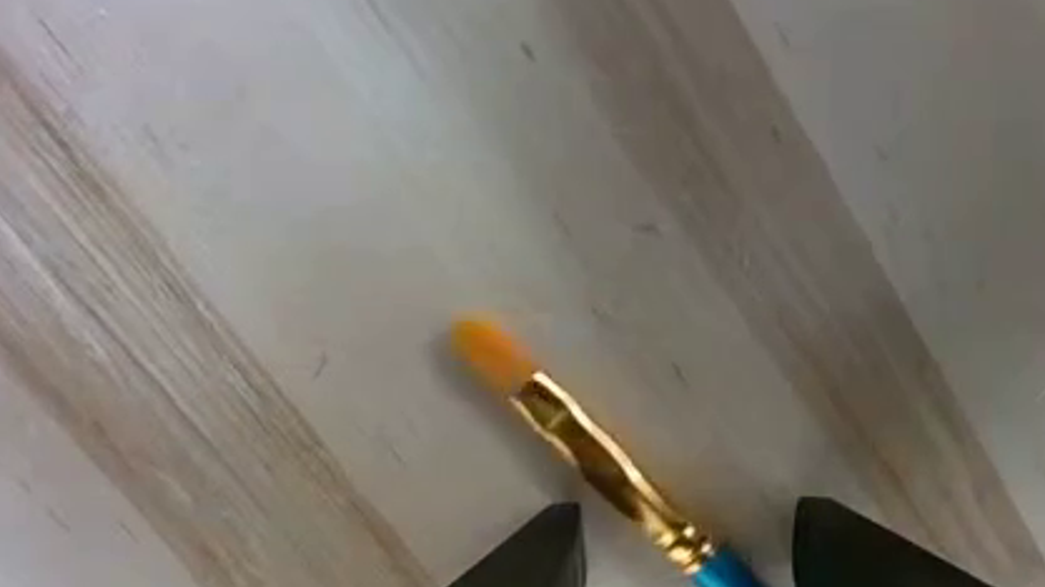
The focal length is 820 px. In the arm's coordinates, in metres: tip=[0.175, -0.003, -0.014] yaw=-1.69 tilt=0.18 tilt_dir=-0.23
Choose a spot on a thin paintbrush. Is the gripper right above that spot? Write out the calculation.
Thin paintbrush: at (707, 560)
Going straight down, the gripper lands at: (706, 544)
Gap right in the image ≈ 0.000 m
Gap up in the image ≈ -0.002 m
Image right, in the arm's axes = (cos(yaw), sin(yaw)) = (cos(-1.69), sin(-1.69)) = (-0.119, -0.993)
Image up, in the arm's axes = (-sin(yaw), cos(yaw)) = (0.993, -0.119)
Move = gap right * image right + gap up * image up = 0.000 * (-0.119, -0.993) + (-0.002) * (0.993, -0.119) = (-0.002, 0.000) m
Goal = tip + move = (0.175, -0.003) + (-0.002, 0.000) = (0.173, -0.003) m
Distance to move = sqrt((-0.002)^2 + 0.000^2) = 0.002 m
Lined up (within 0.02 m)? 0.002 < 0.02, so yes
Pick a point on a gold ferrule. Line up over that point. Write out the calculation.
Gold ferrule: at (545, 402)
Going straight down, the gripper lands at: (706, 544)
Gap right in the image ≈ -0.021 m
Gap up in the image ≈ 0.020 m
Image right, in the arm's axes = (cos(yaw), sin(yaw)) = (cos(-1.69), sin(-1.69)) = (-0.119, -0.993)
Image up, in the arm's axes = (-sin(yaw), cos(yaw)) = (0.993, -0.119)
Move = gap right * image right + gap up * image up = -0.021 * (-0.119, -0.993) + 0.020 * (0.993, -0.119) = (0.022, 0.018) m
Goal = tip + move = (0.175, -0.003) + (0.022, 0.018) = (0.197, 0.015) m
Distance to move = sqrt(0.022^2 + 0.018^2) = 0.028 m
Lined up already (within 0.02 m)? 0.028 >= 0.02, so no
